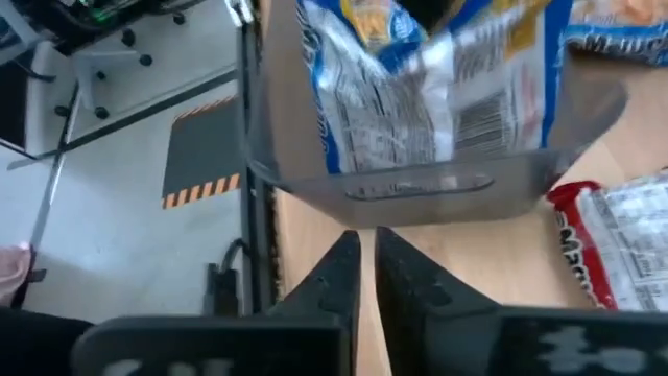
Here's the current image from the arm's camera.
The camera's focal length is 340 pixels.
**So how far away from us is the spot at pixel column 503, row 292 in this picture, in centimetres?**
16.6 centimetres

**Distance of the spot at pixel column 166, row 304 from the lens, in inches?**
48.5 inches

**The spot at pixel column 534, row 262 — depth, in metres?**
0.166 metres

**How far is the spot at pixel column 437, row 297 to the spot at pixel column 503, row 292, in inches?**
5.0 inches

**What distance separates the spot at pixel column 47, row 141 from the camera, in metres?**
1.987 metres

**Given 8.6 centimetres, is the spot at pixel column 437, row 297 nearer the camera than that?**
yes

